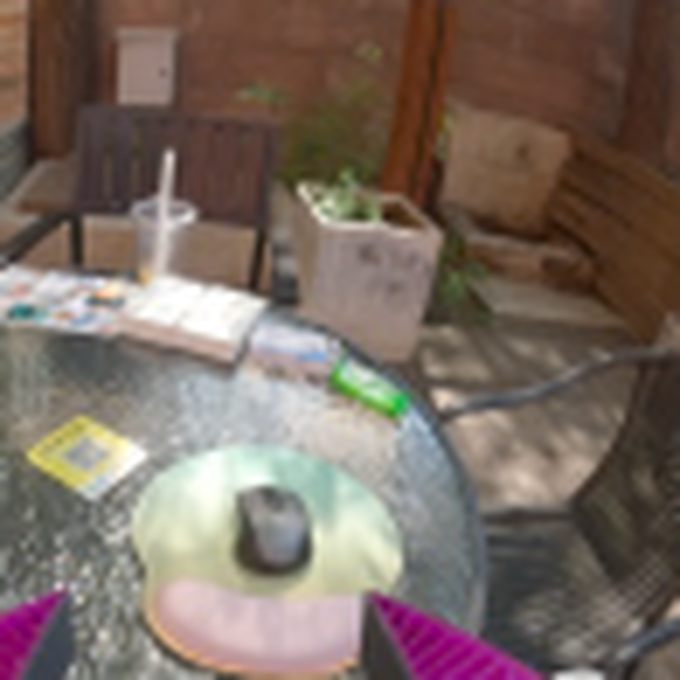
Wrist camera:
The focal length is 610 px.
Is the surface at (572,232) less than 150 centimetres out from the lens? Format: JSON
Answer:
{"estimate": false}
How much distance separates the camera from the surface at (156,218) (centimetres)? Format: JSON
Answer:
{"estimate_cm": 76.2}
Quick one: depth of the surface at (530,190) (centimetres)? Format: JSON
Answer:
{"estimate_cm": 378.4}
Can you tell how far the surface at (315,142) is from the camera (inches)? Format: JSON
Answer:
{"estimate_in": 132.3}
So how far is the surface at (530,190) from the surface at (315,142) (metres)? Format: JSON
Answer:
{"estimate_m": 1.460}
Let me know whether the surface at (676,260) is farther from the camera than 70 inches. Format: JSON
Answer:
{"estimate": true}
